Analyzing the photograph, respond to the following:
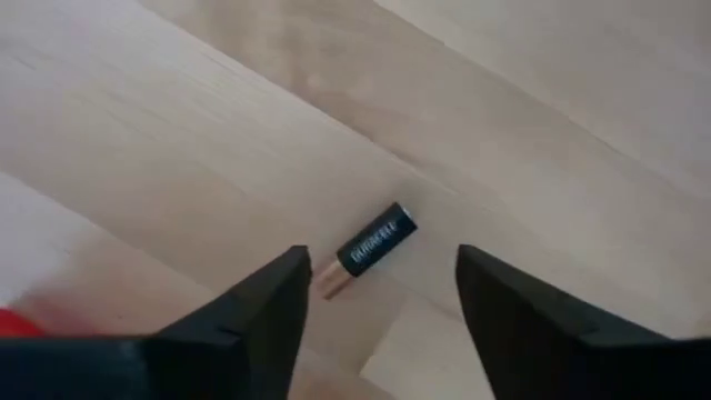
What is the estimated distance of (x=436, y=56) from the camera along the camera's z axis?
146 millimetres

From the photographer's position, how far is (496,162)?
15.0 centimetres

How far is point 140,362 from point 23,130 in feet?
0.59

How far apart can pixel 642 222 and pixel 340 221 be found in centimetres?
12.7

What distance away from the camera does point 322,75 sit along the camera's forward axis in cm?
14.9

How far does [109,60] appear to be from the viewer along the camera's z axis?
0.497 feet

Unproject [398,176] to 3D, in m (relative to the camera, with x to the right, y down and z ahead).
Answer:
(0.019, -0.010, 0.152)

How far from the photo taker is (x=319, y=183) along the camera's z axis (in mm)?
154

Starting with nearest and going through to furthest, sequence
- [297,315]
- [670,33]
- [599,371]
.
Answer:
[599,371] → [297,315] → [670,33]

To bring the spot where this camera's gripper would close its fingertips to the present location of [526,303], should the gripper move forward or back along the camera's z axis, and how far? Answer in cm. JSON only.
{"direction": "back", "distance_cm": 3.8}

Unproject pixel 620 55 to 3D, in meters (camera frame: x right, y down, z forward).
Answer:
(0.106, -0.057, 0.142)

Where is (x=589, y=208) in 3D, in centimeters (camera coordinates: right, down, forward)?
(9.8, 0.4, 15.0)

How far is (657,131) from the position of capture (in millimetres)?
145

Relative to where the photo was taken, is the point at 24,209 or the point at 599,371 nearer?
the point at 599,371

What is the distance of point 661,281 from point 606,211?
3.9 centimetres

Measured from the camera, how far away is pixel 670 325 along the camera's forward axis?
154 millimetres

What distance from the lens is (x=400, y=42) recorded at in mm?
146

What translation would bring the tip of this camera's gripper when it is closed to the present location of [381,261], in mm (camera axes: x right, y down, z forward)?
(1, 8, 48)

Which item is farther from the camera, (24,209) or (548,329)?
(24,209)

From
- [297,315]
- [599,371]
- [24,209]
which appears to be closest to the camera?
[599,371]

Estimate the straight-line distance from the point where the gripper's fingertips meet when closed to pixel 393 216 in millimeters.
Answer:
40

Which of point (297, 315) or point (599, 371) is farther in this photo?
point (297, 315)

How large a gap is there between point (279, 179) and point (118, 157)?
7.2cm

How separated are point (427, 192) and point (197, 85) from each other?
4.20 inches

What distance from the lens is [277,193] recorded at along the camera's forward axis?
0.510 ft

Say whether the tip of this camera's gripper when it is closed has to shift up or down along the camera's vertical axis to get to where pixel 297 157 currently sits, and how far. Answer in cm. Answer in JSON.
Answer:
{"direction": "up", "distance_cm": 3.6}
